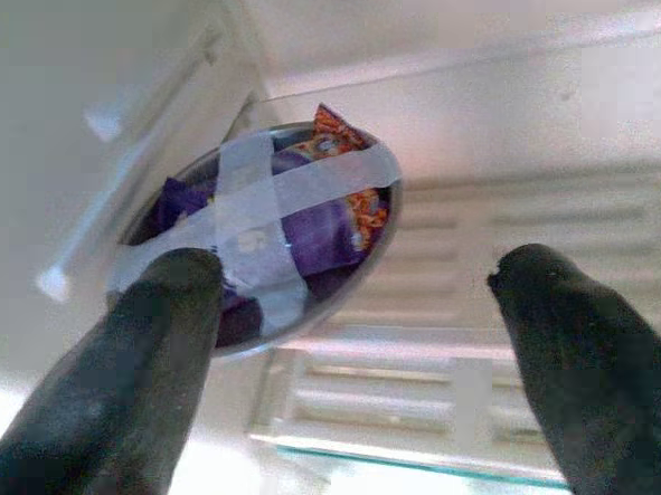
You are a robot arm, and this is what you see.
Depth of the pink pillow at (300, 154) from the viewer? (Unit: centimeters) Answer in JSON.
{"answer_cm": null}
Point to a round tape-crossed bowl. Answer in JSON.
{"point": [266, 228]}
